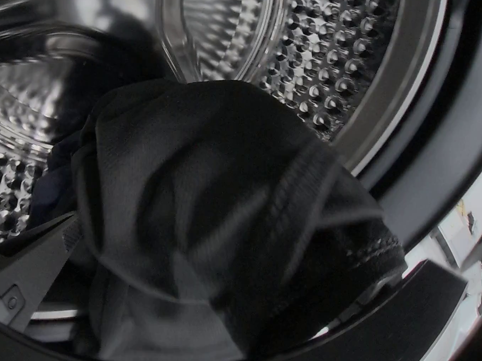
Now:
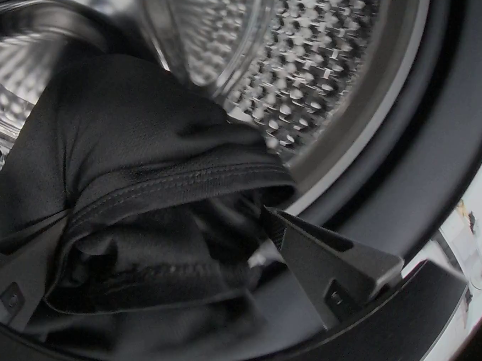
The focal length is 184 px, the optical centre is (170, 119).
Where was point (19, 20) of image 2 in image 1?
[35, 42]
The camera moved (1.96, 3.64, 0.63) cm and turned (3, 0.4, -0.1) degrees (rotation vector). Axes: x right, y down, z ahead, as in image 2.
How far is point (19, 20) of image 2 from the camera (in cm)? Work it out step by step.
In image 1: (35, 42)
Lens distortion: too large to triangulate
Estimated depth ≈ 15.0 cm
